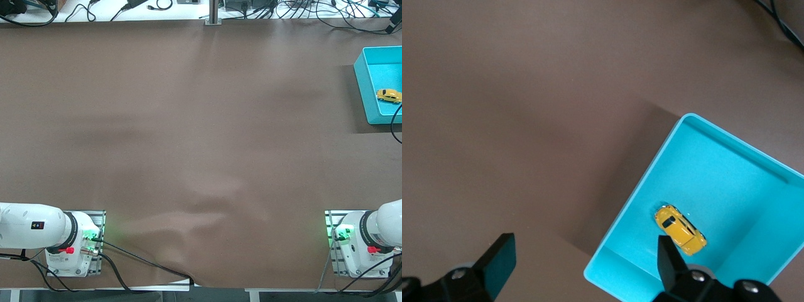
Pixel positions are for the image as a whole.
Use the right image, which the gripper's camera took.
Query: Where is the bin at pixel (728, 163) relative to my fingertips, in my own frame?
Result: Estimate: 23.4 cm to the right, 0.8 cm up and 26.7 cm forward.
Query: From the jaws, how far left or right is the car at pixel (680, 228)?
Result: 14.7 cm to the right, roughly.
